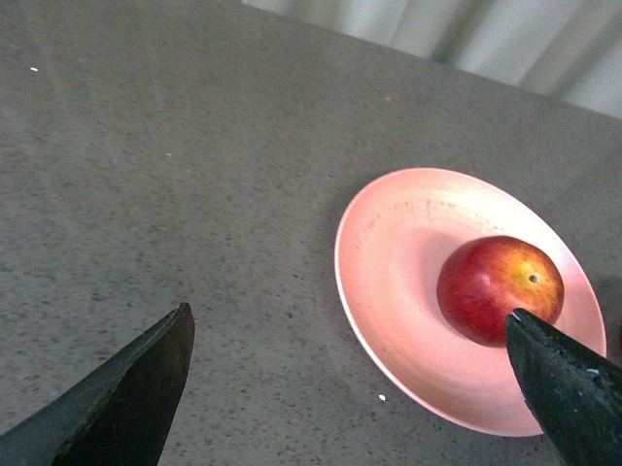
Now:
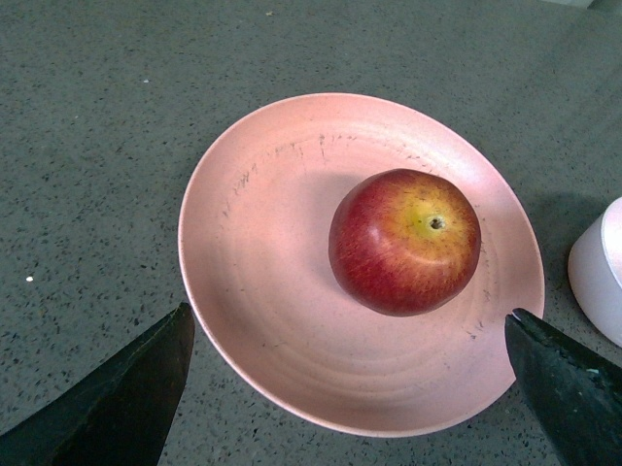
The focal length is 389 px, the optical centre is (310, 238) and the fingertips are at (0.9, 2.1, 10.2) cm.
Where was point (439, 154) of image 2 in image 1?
[520, 229]
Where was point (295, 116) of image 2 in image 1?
[411, 183]
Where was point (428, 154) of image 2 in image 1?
[511, 228]
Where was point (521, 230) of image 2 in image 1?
[586, 299]
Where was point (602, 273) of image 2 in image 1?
out of view
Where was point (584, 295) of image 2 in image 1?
out of view
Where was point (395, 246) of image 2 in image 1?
[504, 289]
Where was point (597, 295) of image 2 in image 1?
out of view
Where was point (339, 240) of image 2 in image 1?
[454, 279]
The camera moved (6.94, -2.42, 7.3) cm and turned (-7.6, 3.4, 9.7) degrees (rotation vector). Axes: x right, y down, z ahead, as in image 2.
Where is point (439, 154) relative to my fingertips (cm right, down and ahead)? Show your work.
In image 1: (520, 229)
Lens distortion: small
Corrected for the turn = (520, 229) rotated by (7.6, -3.4, -9.7) degrees = (486, 145)
Shift in x = 486 − 439 = 47 px
Pixels from centre = 486 − 310 = 176 px
Depth = (focal length × move right − pixels from centre × move ahead) ÷ shift = (389 × 6.94 − 176 × 7.3) ÷ 47 = (2699.66 − 1284.8) ÷ 47 = 1414.86 ÷ 47 = 30.1 cm
Right of the camera = (x − centre x) × depth ÷ focal length = (439 − 310) × 30.1 ÷ 389 = 10.0 cm
Down from the camera = (y − centre y) × depth ÷ focal length = (154 − 238) × 30.1 ÷ 389 = -6.5 cm
Offset = (right, down, depth) − fingertips = (10.0, -6.5, 30.1) − (0.9, 2.1, 10.2) = (9.1, -8.6, 19.9) cm
If I closed now, would that point be between the fingertips? no
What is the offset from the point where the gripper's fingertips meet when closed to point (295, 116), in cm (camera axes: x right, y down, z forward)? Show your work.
In image 1: (411, 183)
Lens distortion: small
Corrected for the turn = (411, 183) rotated by (7.6, -3.4, -9.7) degrees = (374, 116)
Shift in x = 374 − 295 = 79 px
Pixels from centre = 374 − 310 = 64 px
Depth = (focal length × move right − pixels from centre × move ahead) ÷ shift = (389 × 6.94 − 64 × 7.3) ÷ 79 = (2699.66 − 467.2) ÷ 79 = 2232.46 ÷ 79 = 28.3 cm
Right of the camera = (x − centre x) × depth ÷ focal length = (295 − 310) × 28.3 ÷ 389 = -1.1 cm
Down from the camera = (y − centre y) × depth ÷ focal length = (116 − 238) × 28.3 ÷ 389 = -8.9 cm
Offset = (right, down, depth) − fingertips = (-1.1, -8.9, 28.3) − (0.9, 2.1, 10.2) = (-2.0, -11.0, 18.1) cm
If I closed now, would that point be between the fingertips? no
